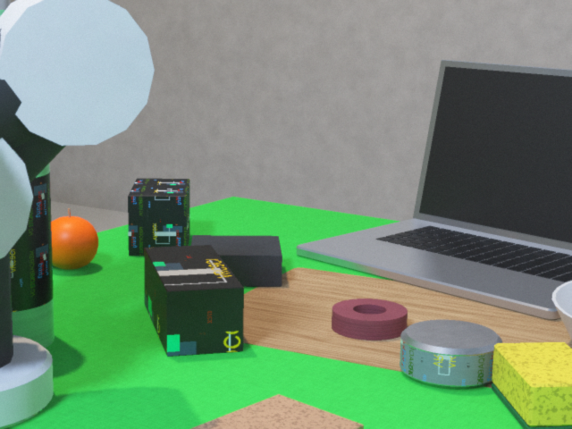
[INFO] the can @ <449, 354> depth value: 3ft.
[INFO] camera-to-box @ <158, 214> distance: 4ft.
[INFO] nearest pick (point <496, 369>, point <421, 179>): Point <496, 369>.
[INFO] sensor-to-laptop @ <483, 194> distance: 5ft.
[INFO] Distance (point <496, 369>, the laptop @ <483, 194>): 2ft.
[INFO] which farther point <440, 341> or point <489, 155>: Point <489, 155>.
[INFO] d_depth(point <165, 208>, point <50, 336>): 1ft.
